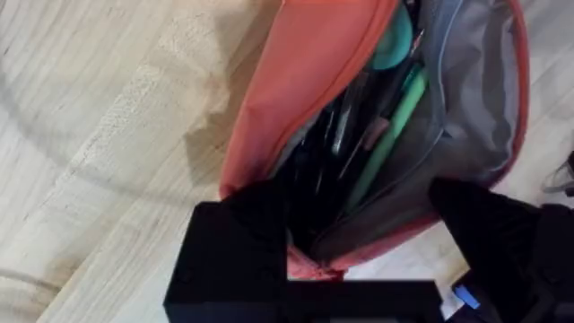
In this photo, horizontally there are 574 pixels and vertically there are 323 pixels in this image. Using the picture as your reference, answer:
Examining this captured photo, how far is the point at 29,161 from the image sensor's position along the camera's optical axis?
20.7 cm

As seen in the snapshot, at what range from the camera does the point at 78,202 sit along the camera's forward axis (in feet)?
0.737

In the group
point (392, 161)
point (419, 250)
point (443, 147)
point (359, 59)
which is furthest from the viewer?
point (419, 250)

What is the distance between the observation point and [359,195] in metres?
0.213

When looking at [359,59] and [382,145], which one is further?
[382,145]

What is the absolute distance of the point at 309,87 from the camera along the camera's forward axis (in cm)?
17.1

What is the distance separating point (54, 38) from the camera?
0.600ft

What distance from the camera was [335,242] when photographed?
20.5cm

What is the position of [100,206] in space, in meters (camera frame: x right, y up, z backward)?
(-0.129, -0.029, -0.229)

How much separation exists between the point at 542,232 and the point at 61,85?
10.59 inches

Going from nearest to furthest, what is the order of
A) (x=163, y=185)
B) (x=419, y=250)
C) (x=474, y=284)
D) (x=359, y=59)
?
(x=359, y=59) < (x=163, y=185) < (x=419, y=250) < (x=474, y=284)

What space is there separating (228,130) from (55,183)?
0.119 m

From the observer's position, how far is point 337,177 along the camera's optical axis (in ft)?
0.715

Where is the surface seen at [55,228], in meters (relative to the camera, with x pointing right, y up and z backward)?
(-0.161, -0.044, -0.228)

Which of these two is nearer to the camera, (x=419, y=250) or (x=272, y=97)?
(x=272, y=97)

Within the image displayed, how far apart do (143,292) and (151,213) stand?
76 mm

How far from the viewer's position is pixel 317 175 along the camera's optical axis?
22.4 centimetres

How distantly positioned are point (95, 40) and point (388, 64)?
0.171m

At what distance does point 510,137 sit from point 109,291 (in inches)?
11.68

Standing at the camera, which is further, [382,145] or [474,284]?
[474,284]

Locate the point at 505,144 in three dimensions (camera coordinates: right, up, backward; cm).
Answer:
(11.8, 1.1, -17.4)

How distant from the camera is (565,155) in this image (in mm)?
309

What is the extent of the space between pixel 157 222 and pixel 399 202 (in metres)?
0.172
